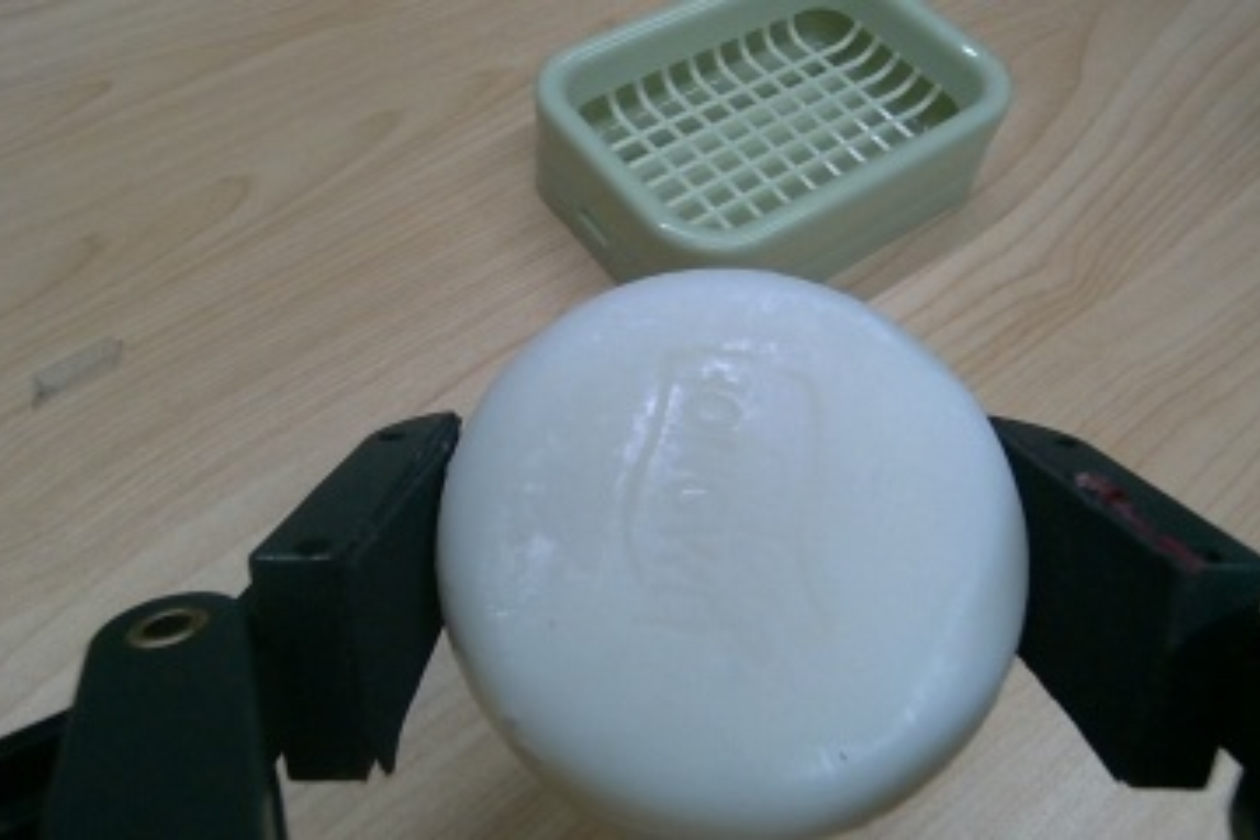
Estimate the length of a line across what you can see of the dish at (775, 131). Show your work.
Physical span ~ 12.5 cm
Opposite edges: (536, 143), (991, 136)
Apparent span = sqrt((991 - 536)**2 + (143 - 136)**2) = 455 px
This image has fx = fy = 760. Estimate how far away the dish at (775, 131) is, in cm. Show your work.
Distance = focal length * physical span / apparent span = 760 * 12.5 / 455 = 20.9 cm
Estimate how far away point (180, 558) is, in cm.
16.8
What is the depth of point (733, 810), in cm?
6.5
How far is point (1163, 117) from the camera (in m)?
0.258
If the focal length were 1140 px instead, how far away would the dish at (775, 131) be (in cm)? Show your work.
Distance = focal length * physical span / apparent span = 1140 * 12.5 / 455 = 31.3 cm
